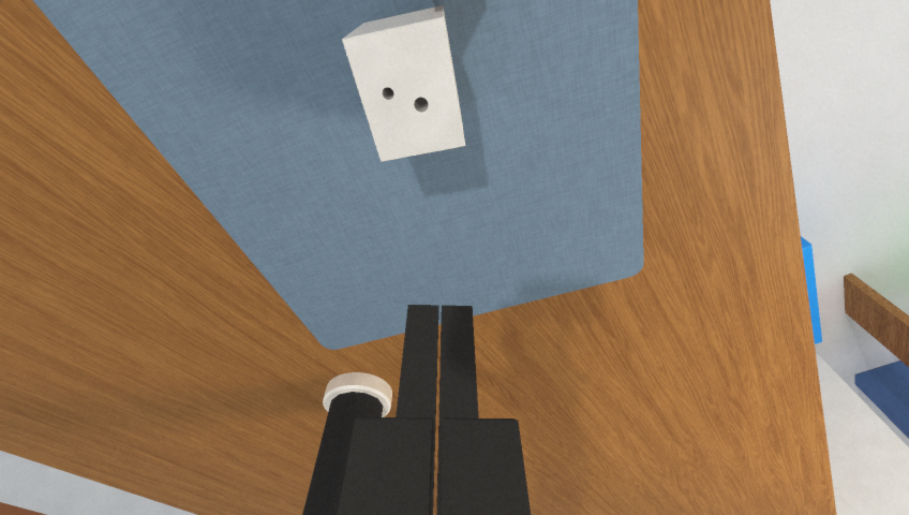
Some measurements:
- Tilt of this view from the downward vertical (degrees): 38
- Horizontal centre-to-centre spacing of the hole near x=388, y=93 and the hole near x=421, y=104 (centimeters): 2.0
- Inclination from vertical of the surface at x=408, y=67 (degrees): 90
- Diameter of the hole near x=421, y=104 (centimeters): 0.8
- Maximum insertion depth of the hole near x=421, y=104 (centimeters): 1.5
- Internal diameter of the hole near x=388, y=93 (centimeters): 0.7
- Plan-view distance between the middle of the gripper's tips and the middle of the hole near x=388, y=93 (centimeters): 5.4
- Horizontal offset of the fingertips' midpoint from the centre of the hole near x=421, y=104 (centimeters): 4.1
